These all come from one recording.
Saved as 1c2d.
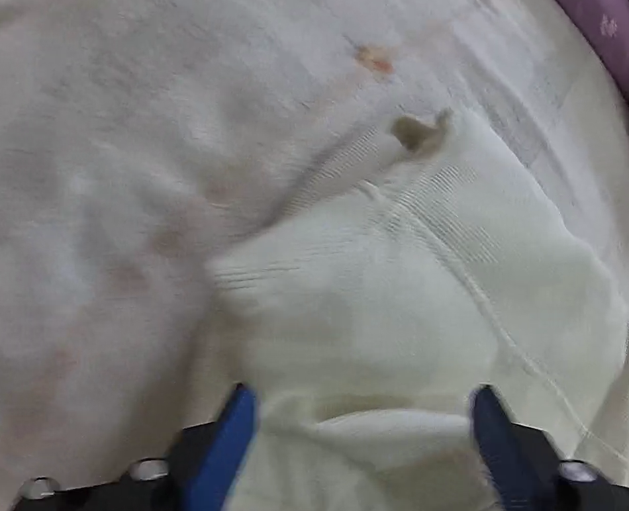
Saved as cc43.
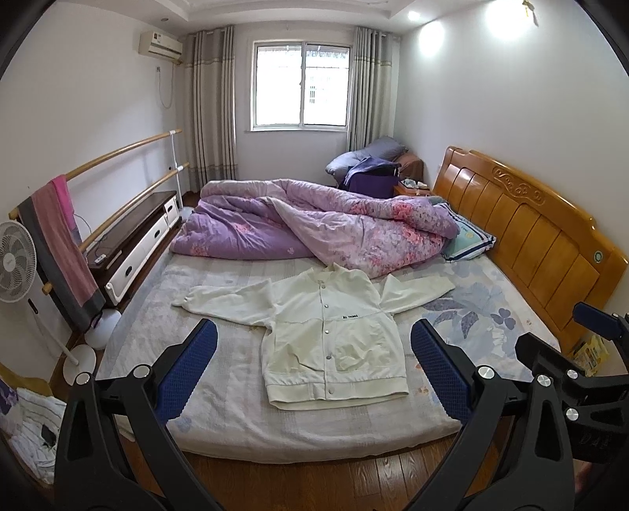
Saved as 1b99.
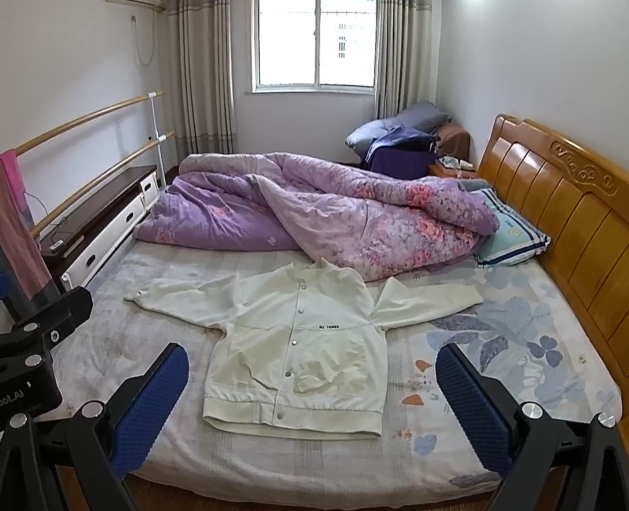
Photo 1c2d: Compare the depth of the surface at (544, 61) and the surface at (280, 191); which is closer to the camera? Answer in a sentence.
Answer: Of the surface at (544, 61) and the surface at (280, 191), the lower depth value goes to the surface at (280, 191).
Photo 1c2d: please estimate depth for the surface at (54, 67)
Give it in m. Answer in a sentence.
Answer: From the lens, the surface at (54, 67) is about 0.176 meters away.
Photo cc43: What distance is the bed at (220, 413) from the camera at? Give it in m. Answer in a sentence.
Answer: The bed at (220, 413) sits 0.565 meters from the camera.
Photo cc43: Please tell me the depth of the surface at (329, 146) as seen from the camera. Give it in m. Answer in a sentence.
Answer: Looking through the camera, the surface at (329, 146) is about 3.235 meters away.
